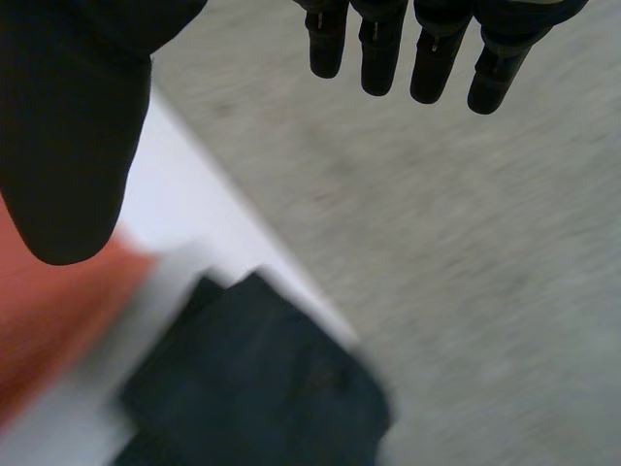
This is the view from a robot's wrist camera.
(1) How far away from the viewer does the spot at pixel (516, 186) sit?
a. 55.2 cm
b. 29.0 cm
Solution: a
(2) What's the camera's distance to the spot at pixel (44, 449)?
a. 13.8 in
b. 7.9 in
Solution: b
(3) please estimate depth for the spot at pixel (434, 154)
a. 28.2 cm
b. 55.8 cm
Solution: b
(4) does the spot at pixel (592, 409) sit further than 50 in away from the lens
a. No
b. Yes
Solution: a
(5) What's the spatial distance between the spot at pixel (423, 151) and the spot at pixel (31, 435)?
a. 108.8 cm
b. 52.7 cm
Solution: b
